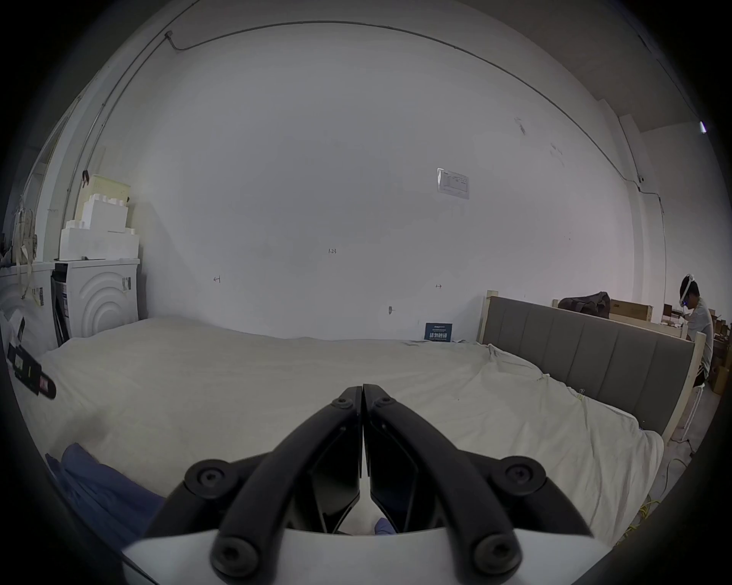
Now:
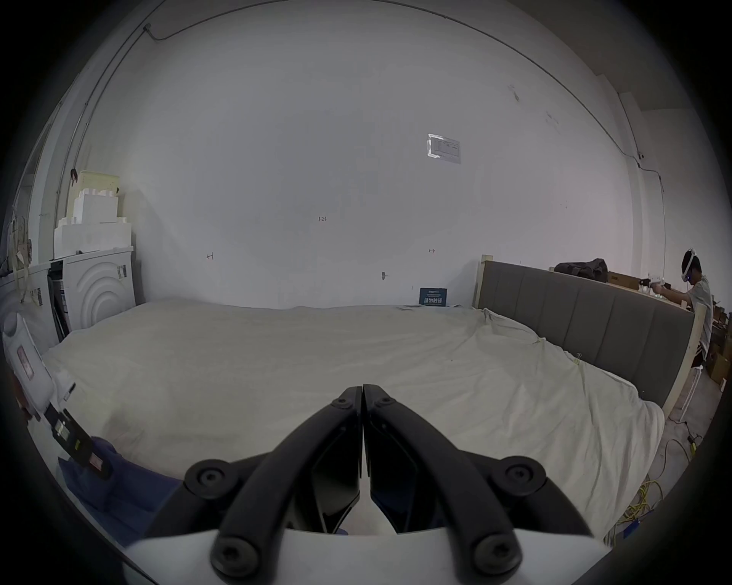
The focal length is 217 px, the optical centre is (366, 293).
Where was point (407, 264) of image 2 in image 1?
[414, 299]
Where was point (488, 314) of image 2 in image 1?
[493, 350]
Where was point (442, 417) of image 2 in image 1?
hidden
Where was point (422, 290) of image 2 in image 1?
[428, 325]
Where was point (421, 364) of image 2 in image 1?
[428, 403]
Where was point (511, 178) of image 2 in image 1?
[516, 213]
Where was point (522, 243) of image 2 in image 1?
[526, 278]
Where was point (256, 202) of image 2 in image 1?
[266, 229]
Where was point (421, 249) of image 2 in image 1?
[427, 284]
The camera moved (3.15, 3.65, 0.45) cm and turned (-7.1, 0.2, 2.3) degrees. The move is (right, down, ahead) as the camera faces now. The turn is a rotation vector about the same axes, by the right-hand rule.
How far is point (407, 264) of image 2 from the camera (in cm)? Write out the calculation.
In image 1: (414, 299)
Lens distortion: small
Corrected for the turn = (414, 299) rotated by (7.1, -0.2, -2.3) degrees = (413, 270)
Disparity in x = 413 − 407 = 6 px, too small to triangulate
Estimated depth ≈ 118.3 cm
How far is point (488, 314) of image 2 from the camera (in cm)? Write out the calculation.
In image 1: (493, 350)
Lens distortion: too large to triangulate
Estimated depth ≈ 96.6 cm
